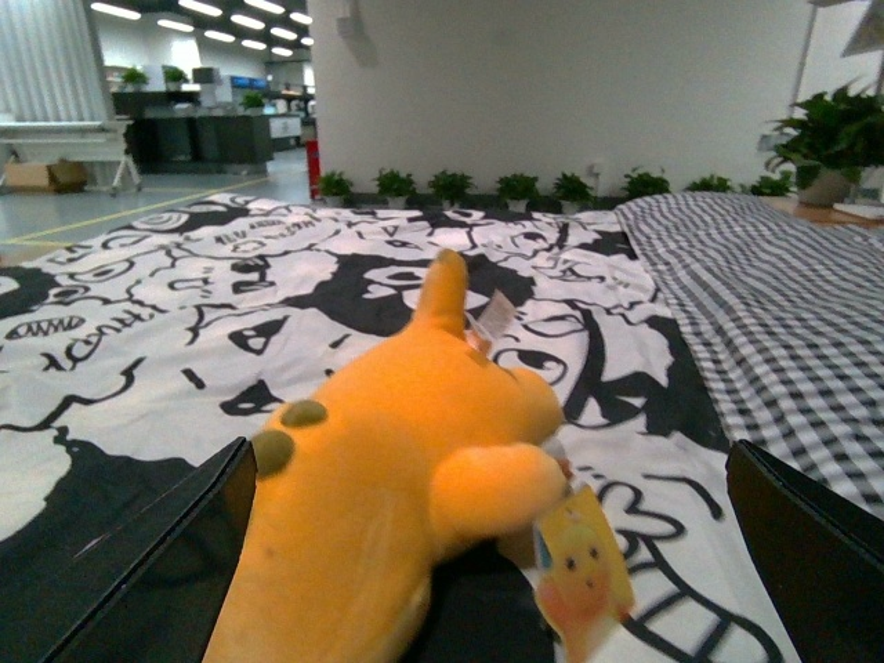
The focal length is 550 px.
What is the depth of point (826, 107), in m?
1.575
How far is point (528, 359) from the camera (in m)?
0.588
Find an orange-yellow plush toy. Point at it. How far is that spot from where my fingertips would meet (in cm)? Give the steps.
Where the fingertips would meet: at (485, 461), depth ≈ 10.0 cm
Orange-yellow plush toy: at (409, 462), depth ≈ 25.9 cm
Ahead = object depth − fingertip depth = 25.9 − 10.0 = 15.9 cm
Right of the fingertips ≈ -2.3 cm
Down from the fingertips ≈ 3.6 cm
Distance = √(ahead² + right² + down²) = √(15.9² + (-2.3)² + 3.6²) = 16.5 cm
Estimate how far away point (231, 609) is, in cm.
19.6
